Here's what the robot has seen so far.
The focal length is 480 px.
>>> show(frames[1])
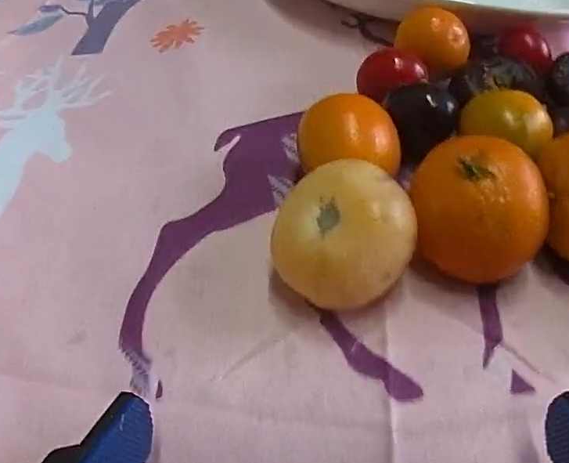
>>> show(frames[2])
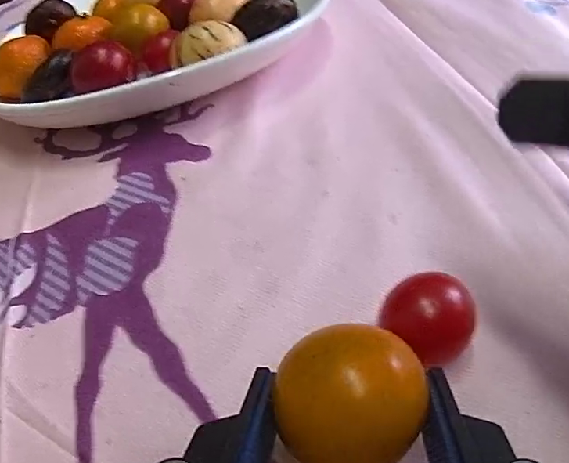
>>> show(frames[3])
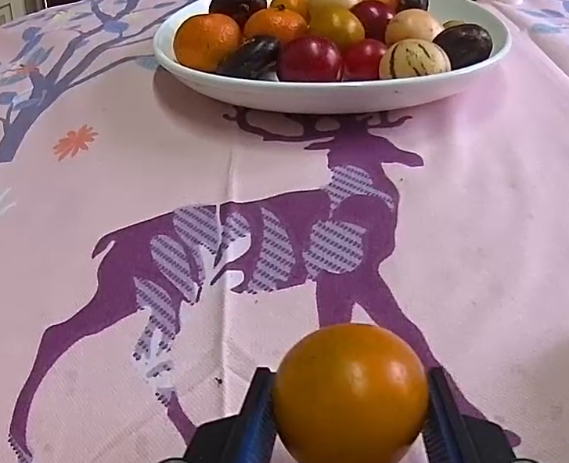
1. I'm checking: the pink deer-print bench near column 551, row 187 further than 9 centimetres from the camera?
yep
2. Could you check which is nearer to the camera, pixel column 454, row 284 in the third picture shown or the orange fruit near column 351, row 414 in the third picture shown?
the orange fruit near column 351, row 414 in the third picture shown
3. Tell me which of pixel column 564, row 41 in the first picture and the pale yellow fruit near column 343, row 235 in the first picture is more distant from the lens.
pixel column 564, row 41 in the first picture
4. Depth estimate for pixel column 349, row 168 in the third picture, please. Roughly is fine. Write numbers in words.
twenty-four centimetres
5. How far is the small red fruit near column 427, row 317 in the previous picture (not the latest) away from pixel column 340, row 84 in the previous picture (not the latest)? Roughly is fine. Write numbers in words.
eighteen centimetres
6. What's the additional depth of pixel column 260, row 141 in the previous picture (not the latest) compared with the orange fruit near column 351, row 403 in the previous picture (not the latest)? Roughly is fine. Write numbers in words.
fourteen centimetres
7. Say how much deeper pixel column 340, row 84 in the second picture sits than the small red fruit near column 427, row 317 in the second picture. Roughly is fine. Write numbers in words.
fourteen centimetres
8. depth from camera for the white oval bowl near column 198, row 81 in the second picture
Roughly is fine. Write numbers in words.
twenty-three centimetres
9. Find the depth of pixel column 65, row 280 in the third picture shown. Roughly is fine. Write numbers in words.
twenty centimetres
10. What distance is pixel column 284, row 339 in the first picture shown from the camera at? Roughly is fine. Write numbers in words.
fourteen centimetres
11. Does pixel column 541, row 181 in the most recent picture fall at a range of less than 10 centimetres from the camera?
nope
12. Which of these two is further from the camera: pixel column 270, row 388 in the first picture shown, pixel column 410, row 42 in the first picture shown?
pixel column 410, row 42 in the first picture shown
